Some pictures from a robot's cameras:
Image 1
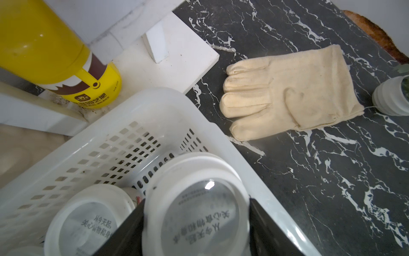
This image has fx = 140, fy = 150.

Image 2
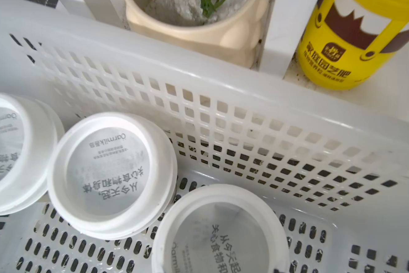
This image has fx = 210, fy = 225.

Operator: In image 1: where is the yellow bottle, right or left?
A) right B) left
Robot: B)
